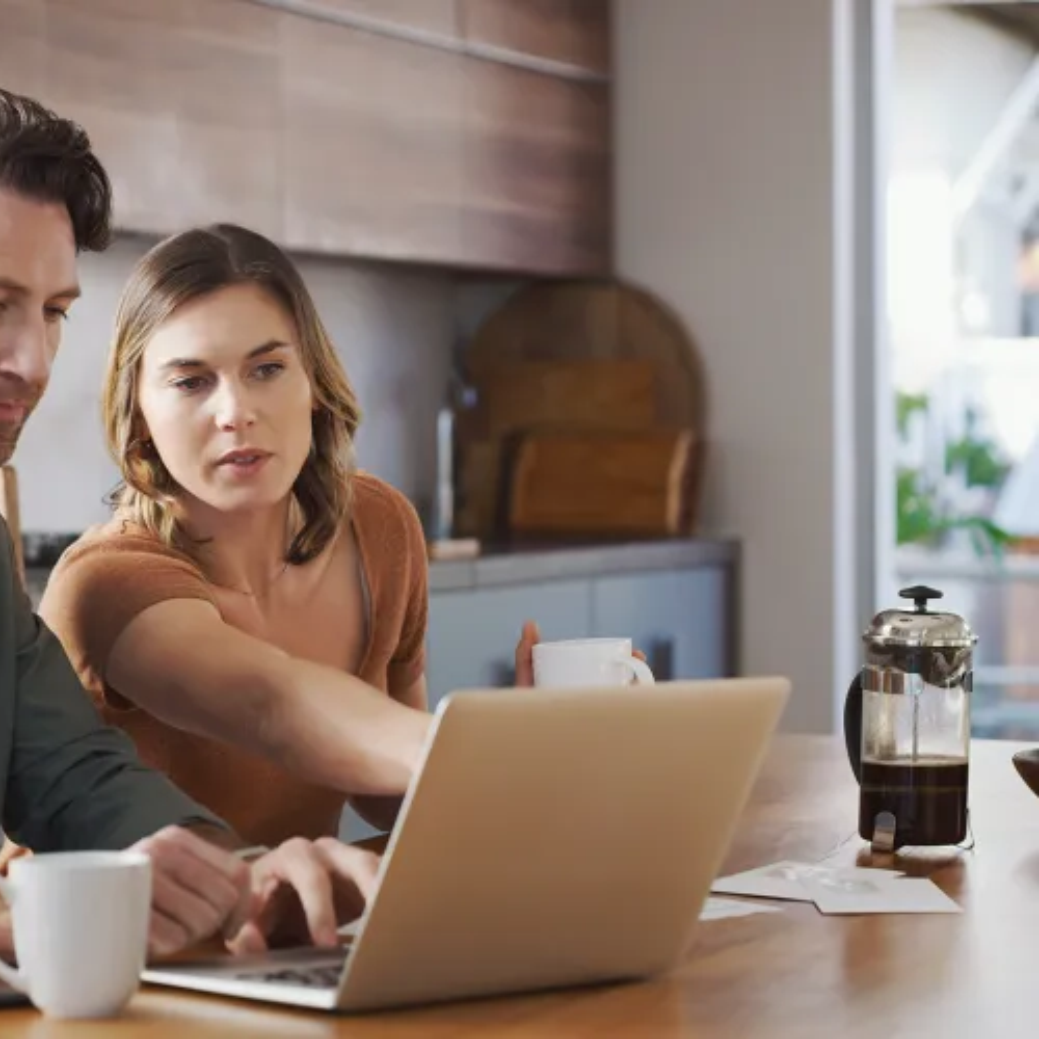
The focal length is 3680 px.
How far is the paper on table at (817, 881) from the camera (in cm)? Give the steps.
Edge pixels: (712, 891), (901, 874)
Physical size: about 16.3 cm
Size in pixels = sqrt((901 - 712)^2 + (891 - 874)^2) = 190 px
Depth = focal length * physical size / size in pixels = 3680 * 16.3 / 190 = 315.7 cm
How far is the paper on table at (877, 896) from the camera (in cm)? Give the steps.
Edge pixels: (812, 902), (953, 899)
Physical size: about 11.9 cm
Size in pixels = sqrt((953 - 812)^2 + (902 - 899)^2) = 141 px
Depth = focal length * physical size / size in pixels = 3680 * 11.9 / 141 = 310.6 cm
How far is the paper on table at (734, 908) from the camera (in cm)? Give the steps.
Edge pixels: (698, 917), (779, 906)
Physical size: about 6.8 cm
Size in pixels = sqrt((779 - 698)^2 + (917 - 906)^2) = 82 px
Depth = focal length * physical size / size in pixels = 3680 * 6.8 / 82 = 305.2 cm
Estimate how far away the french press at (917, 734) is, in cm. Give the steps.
Edge pixels: (912, 585), (903, 848)
Physical size: about 24.0 cm
Size in pixels = sqrt((912 - 903)^2 + (848 - 585)^2) = 263 px
Depth = focal length * physical size / size in pixels = 3680 * 24.0 / 263 = 335.8 cm
